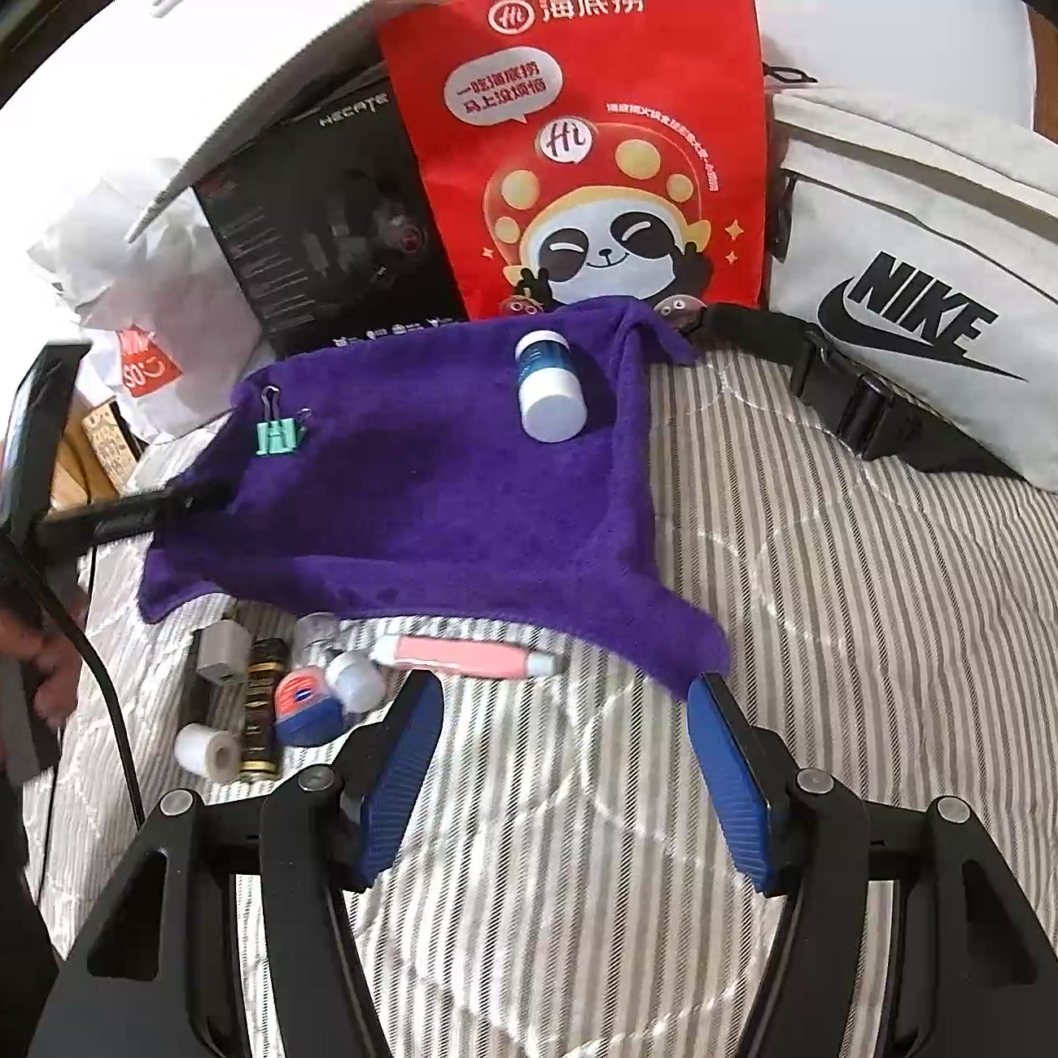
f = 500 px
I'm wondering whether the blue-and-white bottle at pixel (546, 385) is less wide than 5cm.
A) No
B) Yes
B

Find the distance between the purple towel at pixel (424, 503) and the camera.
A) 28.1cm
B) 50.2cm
A

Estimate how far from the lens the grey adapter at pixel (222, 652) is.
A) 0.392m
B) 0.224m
B

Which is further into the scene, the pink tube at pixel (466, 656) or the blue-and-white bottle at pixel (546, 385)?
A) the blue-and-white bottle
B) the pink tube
A

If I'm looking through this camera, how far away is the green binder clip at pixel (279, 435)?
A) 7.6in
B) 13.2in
B

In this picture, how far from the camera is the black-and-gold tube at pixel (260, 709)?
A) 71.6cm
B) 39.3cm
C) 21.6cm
C

